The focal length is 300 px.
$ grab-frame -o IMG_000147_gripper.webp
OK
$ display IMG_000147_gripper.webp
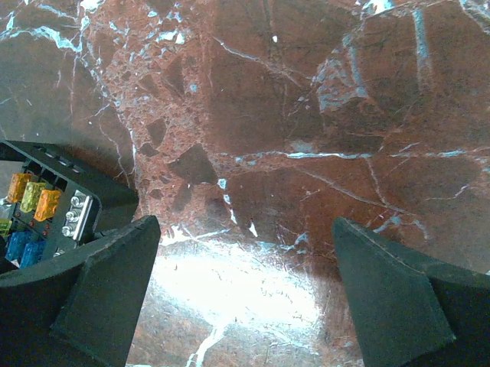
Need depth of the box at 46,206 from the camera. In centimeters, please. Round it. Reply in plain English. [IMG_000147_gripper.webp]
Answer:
Looking through the camera, the box at 46,206 is about 18 cm away.
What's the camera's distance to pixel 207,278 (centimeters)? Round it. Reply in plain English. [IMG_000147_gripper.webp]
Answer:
From the lens, pixel 207,278 is about 18 cm away.
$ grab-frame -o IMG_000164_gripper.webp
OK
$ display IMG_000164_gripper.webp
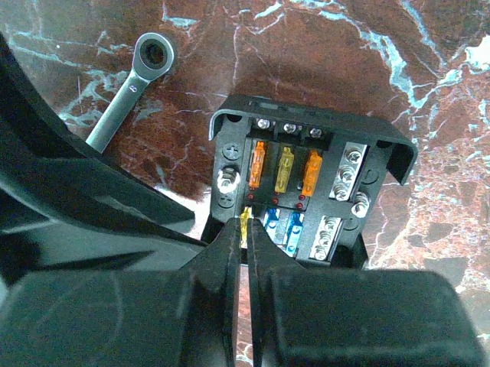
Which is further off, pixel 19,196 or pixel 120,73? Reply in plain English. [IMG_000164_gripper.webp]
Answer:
Looking at pixel 19,196 and pixel 120,73, the one further back is pixel 120,73.
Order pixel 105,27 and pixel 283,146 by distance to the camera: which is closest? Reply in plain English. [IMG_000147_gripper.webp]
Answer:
Of pixel 105,27 and pixel 283,146, the one in front from the camera's view is pixel 283,146.
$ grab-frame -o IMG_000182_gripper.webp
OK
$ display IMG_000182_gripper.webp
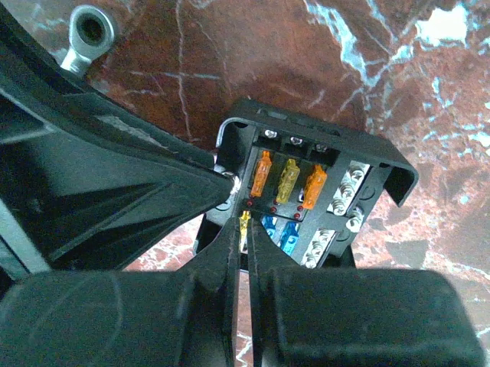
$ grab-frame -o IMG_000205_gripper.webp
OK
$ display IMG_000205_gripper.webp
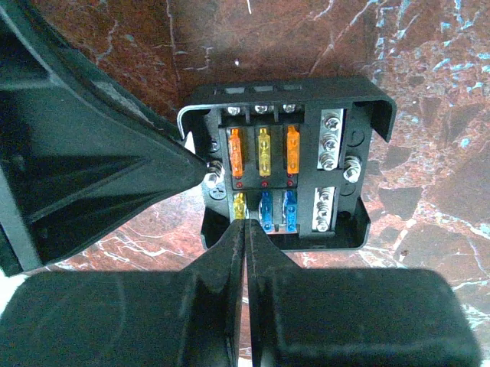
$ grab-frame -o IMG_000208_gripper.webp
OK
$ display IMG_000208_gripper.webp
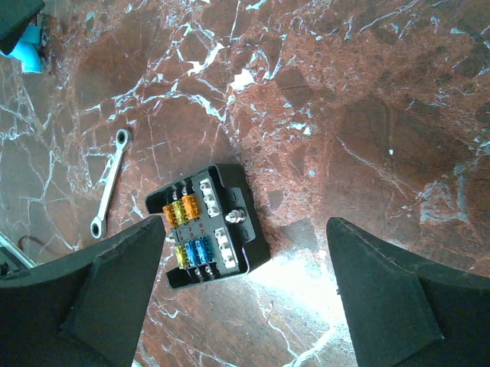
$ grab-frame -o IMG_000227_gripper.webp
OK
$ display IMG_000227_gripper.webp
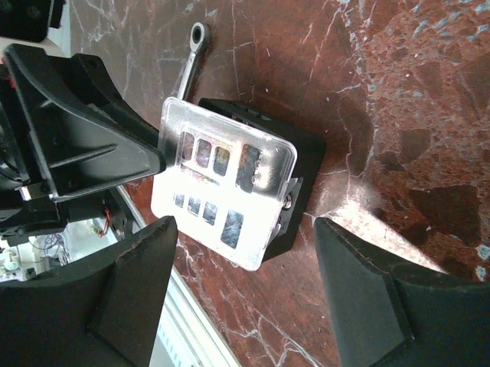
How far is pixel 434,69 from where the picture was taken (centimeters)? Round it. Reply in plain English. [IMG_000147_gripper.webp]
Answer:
Pixel 434,69 is at a depth of 14 cm.
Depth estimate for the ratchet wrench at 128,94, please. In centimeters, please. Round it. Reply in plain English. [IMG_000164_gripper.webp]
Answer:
The range from the camera to the ratchet wrench at 128,94 is 15 cm.
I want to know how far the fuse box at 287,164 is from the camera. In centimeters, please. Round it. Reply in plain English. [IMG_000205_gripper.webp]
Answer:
The z-distance from the camera to the fuse box at 287,164 is 14 cm.
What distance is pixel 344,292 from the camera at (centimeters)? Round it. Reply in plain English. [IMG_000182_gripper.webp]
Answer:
From where the picture was taken, pixel 344,292 is about 3 cm away.
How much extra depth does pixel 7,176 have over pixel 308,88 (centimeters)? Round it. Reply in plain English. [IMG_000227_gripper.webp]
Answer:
Along the depth axis, pixel 7,176 lies beyond pixel 308,88 by 6 cm.
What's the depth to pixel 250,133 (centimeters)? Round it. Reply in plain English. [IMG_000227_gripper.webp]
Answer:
The distance between the camera and pixel 250,133 comes out to 15 cm.
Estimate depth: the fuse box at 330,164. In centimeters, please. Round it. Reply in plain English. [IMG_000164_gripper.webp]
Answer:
In camera coordinates, the fuse box at 330,164 has a depth of 13 cm.
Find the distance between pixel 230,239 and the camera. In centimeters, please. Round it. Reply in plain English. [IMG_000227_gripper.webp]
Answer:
Pixel 230,239 has a depth from the camera of 17 cm.
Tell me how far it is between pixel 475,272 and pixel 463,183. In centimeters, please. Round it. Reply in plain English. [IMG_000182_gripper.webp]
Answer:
Pixel 475,272 and pixel 463,183 are 7 cm apart.
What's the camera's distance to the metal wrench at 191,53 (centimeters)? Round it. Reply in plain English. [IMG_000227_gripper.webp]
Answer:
The picture puts the metal wrench at 191,53 at a depth of 25 cm.
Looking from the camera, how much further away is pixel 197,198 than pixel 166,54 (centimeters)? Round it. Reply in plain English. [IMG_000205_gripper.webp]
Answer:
Measured from the camera, pixel 197,198 sits behind pixel 166,54 by 5 cm.
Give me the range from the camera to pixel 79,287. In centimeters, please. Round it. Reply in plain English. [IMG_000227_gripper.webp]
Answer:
In camera coordinates, pixel 79,287 has a depth of 6 cm.
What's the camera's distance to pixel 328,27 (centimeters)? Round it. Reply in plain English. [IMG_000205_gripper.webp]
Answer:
In camera coordinates, pixel 328,27 has a depth of 13 cm.
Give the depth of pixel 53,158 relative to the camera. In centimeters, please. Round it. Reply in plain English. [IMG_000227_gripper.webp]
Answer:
The camera sees pixel 53,158 at a depth of 19 cm.
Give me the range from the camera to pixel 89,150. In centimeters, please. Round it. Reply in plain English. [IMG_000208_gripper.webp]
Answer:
From the lens, pixel 89,150 is about 36 cm away.
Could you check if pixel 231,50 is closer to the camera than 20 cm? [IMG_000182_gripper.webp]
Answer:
Yep.
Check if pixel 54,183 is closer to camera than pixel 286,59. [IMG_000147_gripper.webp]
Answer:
Nope.
